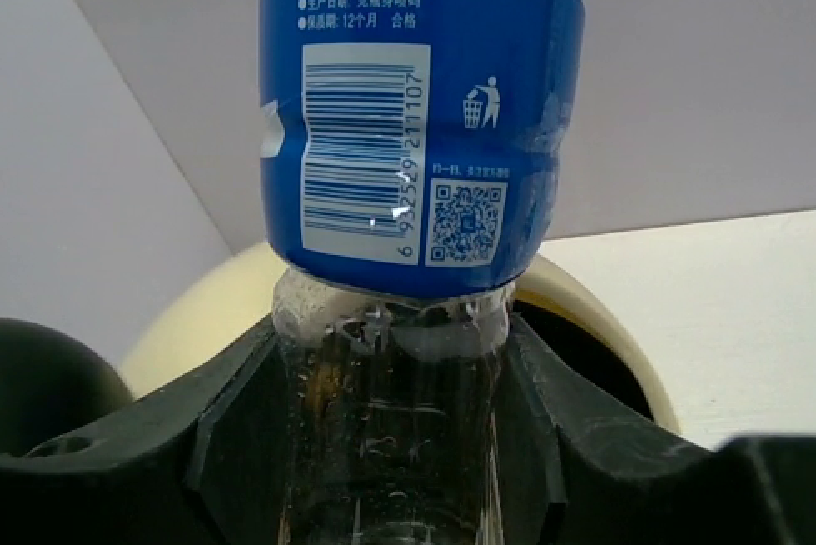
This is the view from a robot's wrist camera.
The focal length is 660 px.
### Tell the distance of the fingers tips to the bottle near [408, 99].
6 cm.

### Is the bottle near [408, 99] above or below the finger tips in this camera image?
Above.

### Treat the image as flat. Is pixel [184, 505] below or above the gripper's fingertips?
Below.

